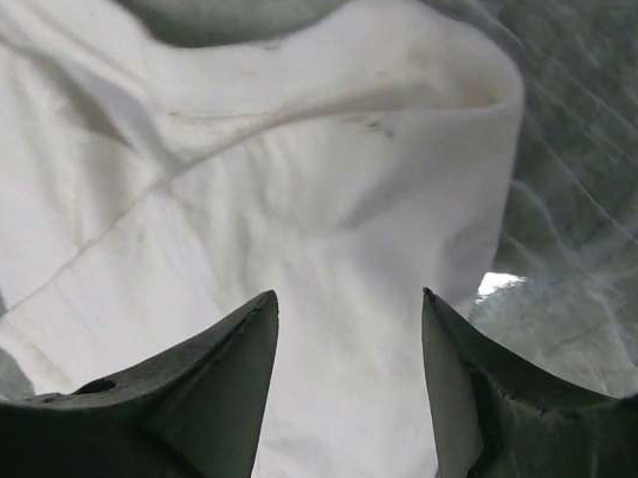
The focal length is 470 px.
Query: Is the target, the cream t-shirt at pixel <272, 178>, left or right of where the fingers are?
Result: left
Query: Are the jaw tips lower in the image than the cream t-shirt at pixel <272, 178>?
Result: yes
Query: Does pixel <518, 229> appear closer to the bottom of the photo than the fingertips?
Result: no
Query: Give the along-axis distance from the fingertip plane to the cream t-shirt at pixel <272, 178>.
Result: ~4.9 centimeters
